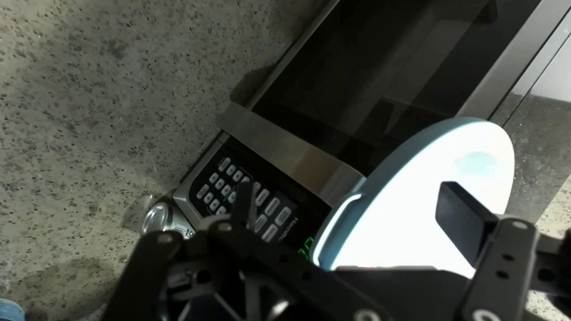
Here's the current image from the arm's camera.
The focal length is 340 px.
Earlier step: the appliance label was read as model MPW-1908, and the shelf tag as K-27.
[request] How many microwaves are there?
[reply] There is one microwave.
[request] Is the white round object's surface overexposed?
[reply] Yes, much of its surface is washed out to bright white.
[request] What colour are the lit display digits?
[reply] The lit digits are green.
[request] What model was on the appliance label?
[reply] The appliance label read model MPW-1908.
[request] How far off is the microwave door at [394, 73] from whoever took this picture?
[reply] 310 millimetres.
